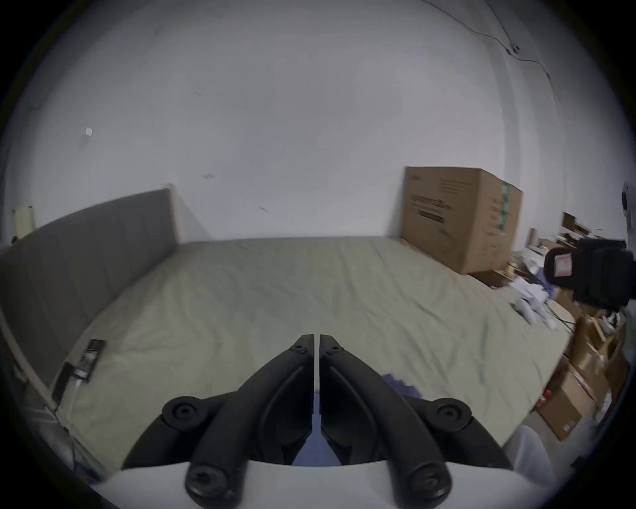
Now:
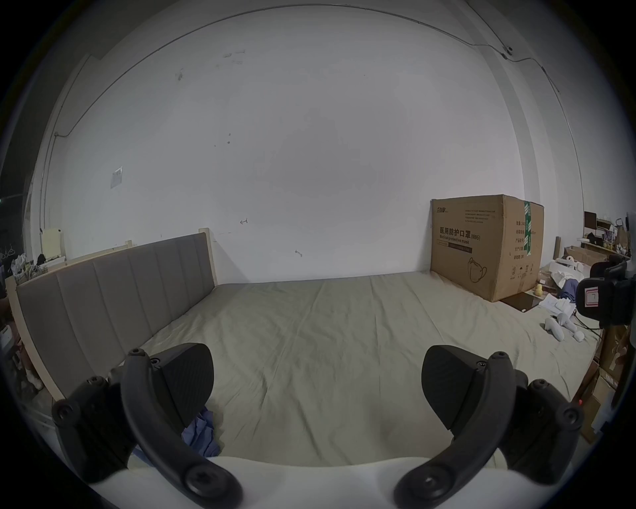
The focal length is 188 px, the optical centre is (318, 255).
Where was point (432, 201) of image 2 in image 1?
[407, 168]
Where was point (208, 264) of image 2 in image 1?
[172, 222]
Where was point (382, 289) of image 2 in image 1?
[348, 249]
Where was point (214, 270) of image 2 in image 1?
[177, 228]
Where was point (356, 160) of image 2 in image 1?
[332, 119]
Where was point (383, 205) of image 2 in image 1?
[356, 166]
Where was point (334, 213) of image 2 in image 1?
[304, 170]
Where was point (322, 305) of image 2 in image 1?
[285, 262]
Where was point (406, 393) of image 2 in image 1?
[367, 356]
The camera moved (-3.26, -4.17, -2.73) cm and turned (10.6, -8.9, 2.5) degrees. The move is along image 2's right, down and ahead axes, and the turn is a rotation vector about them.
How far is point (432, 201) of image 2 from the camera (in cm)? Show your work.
In image 1: (407, 168)
Lens distortion: too large to triangulate
Depth ≈ 111.4 cm
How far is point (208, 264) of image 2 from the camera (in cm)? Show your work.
In image 1: (172, 222)
Lens distortion: too large to triangulate
Depth ≈ 106.7 cm
